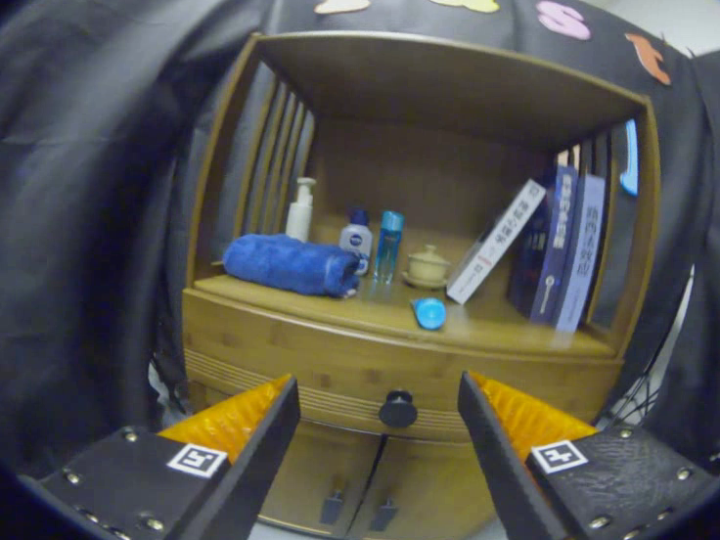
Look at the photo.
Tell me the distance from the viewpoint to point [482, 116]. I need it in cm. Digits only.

48.5

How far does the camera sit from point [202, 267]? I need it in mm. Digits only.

357

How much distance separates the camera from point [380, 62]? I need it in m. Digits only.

0.354

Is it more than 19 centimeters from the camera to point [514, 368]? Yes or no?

yes

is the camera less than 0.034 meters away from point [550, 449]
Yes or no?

no

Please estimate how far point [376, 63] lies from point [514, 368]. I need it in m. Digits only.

0.475

